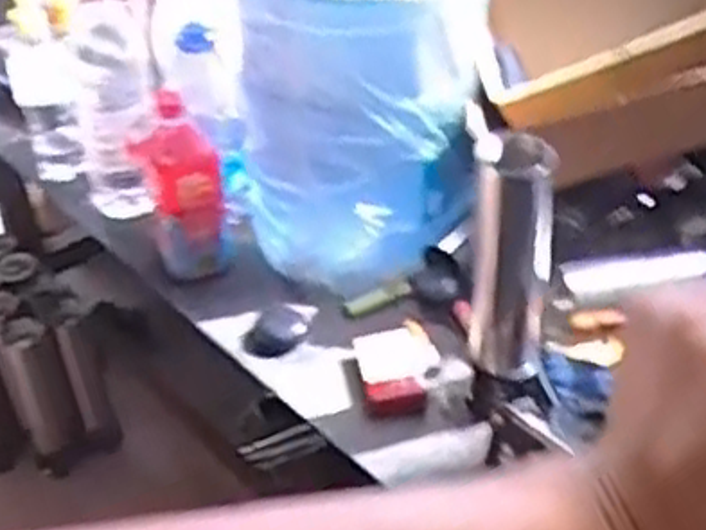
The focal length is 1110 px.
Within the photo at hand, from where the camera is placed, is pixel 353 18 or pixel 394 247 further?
pixel 394 247

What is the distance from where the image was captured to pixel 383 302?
4.085 ft

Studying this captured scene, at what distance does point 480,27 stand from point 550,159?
0.283 metres

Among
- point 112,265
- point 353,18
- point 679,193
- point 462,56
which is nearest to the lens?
point 353,18

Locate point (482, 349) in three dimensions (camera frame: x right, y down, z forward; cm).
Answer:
(12.5, 8.1, 107.7)

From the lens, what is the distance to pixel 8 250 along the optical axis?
1.785 meters

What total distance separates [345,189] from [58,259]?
0.898m

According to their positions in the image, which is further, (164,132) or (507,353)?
(164,132)

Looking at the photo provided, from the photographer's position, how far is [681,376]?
335 mm

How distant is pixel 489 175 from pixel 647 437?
620 mm

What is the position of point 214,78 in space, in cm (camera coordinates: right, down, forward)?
(-16.1, -21.7, 129.2)

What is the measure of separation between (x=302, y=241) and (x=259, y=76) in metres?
0.213

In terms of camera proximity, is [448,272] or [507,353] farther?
[448,272]

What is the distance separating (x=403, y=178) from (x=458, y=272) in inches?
5.18

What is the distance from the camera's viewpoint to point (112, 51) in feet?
4.901

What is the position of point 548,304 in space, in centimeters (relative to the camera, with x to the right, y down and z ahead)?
(19.6, 4.0, 111.1)

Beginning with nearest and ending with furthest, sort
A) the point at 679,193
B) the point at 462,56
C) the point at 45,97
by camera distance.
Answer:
the point at 462,56 < the point at 679,193 < the point at 45,97

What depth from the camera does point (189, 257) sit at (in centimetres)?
128.4

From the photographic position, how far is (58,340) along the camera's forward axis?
169.5 cm

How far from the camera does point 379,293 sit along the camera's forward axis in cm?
124.2

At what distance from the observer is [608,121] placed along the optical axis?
107.1cm

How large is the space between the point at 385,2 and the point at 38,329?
2.839 ft

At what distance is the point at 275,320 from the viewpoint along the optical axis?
120.4cm
